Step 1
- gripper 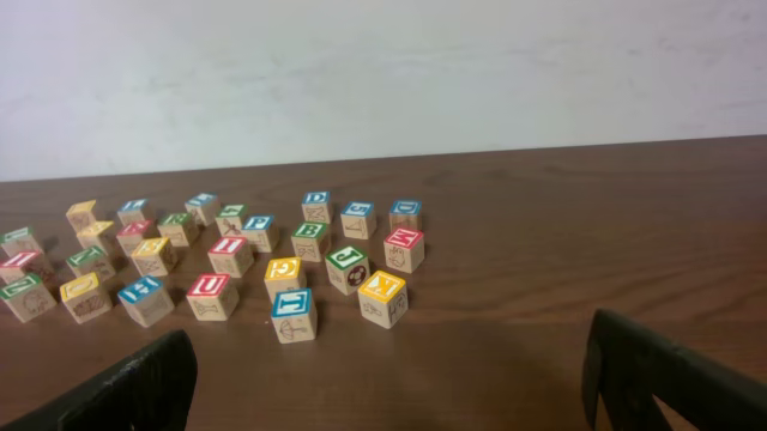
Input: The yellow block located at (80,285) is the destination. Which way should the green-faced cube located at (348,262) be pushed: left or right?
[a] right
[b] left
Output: b
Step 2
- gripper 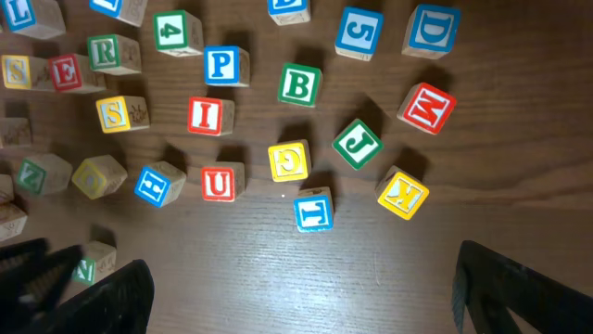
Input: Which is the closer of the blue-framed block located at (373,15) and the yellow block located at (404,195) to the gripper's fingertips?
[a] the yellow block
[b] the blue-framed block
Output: a
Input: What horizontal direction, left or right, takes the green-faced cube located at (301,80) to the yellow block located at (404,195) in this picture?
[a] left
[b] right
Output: b
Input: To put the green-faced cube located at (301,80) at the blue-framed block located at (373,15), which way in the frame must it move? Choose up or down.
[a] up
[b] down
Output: a
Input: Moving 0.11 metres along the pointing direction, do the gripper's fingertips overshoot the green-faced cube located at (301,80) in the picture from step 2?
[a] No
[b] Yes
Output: a
